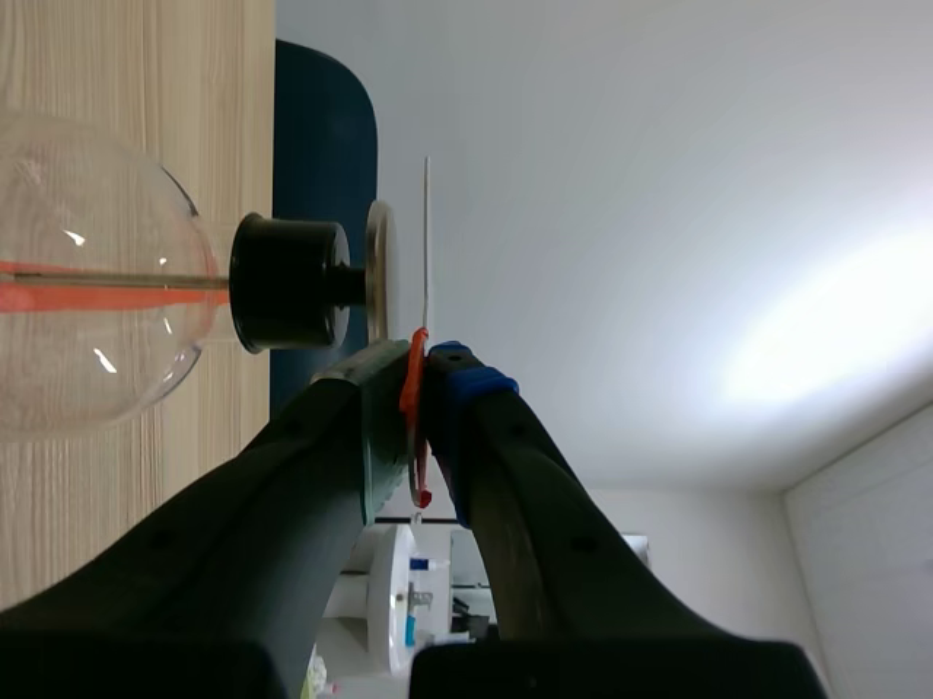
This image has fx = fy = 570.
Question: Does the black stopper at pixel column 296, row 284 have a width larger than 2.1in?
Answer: no

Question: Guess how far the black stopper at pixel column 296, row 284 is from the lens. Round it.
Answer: 15cm

